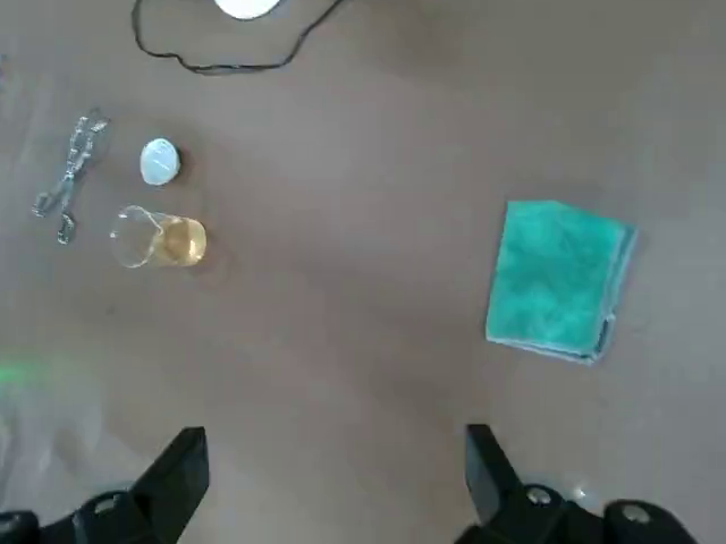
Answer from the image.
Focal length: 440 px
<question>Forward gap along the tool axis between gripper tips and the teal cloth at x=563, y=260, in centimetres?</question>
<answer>27.6 cm or so.</answer>
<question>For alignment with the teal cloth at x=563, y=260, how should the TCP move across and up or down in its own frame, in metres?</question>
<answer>It's 0.200 m to the right and 0.037 m up.</answer>
